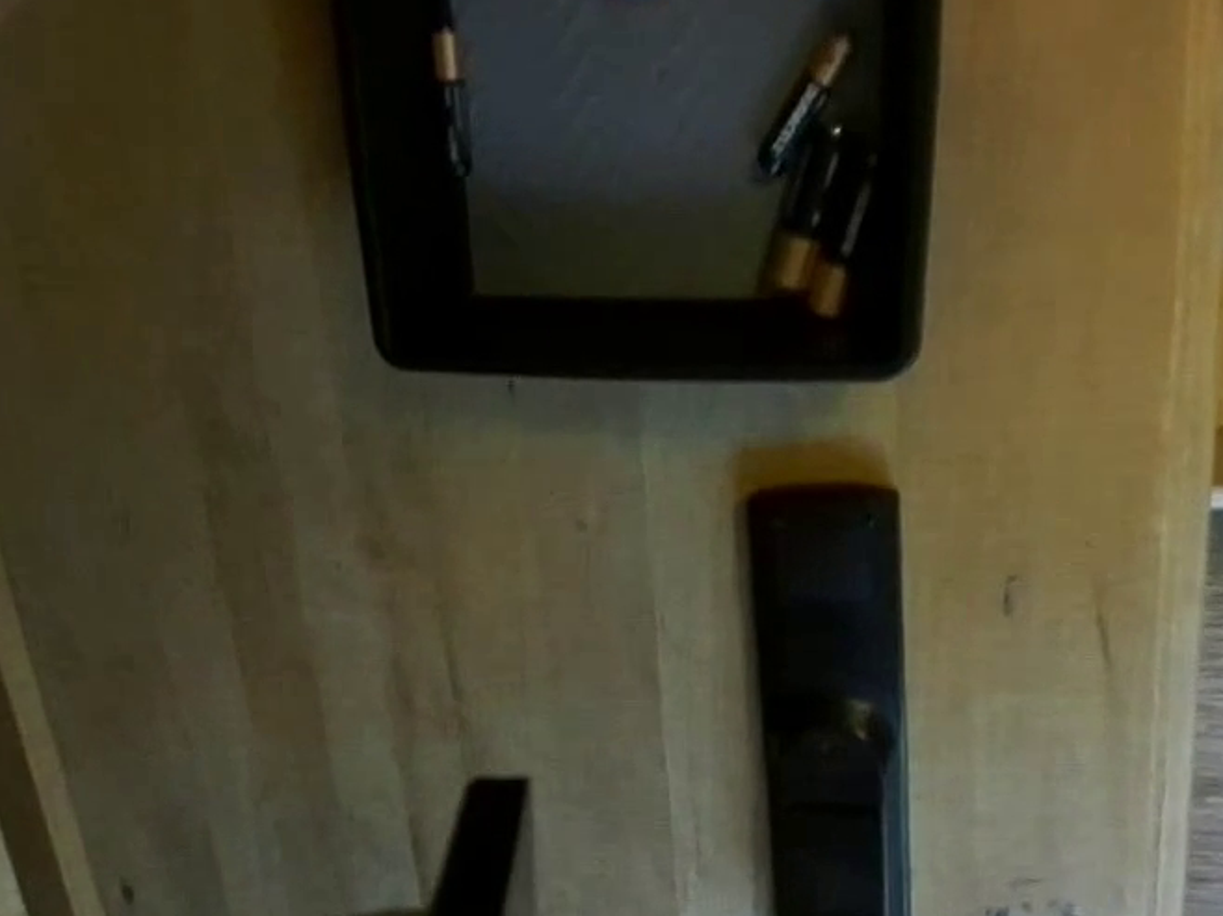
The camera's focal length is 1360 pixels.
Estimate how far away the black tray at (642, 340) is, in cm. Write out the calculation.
Actual size ~ 17.5 cm
Edges: (352, 175), (932, 175)
Apparent size = 932 - 352 = 580 px
Depth = focal length * actual size / apparent size = 1360 * 17.5 / 580 = 41.0 cm
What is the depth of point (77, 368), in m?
0.53
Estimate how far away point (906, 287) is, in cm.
39.8
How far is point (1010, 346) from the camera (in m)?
0.43
